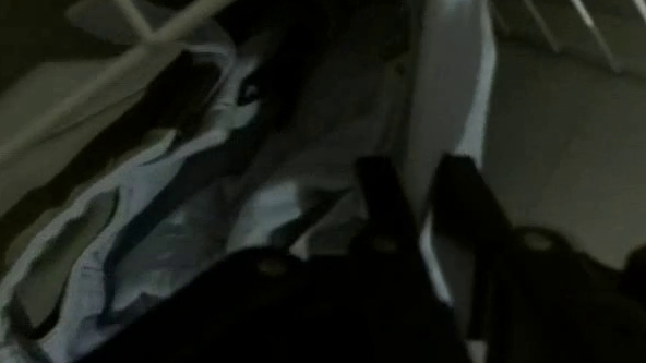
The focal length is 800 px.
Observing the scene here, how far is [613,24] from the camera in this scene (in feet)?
0.936

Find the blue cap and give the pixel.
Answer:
(187,246)

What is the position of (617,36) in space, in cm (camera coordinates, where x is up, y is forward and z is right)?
(5.1, 28.2, 10.1)

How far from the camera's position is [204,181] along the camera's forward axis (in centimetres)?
20.3

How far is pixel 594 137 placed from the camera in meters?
0.262

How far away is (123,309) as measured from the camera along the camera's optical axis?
20.6cm

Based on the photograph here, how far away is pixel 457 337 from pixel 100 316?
12.8 cm

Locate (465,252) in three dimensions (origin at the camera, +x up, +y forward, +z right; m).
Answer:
(-0.012, 0.147, 0.025)

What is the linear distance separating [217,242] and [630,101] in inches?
5.73

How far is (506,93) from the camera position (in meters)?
0.315

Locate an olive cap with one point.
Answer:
(56,96)

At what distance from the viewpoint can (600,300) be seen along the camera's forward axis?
0.108 meters

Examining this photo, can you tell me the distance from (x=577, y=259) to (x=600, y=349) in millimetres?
31

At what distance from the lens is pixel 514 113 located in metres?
0.299

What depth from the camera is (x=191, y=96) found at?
0.196 metres
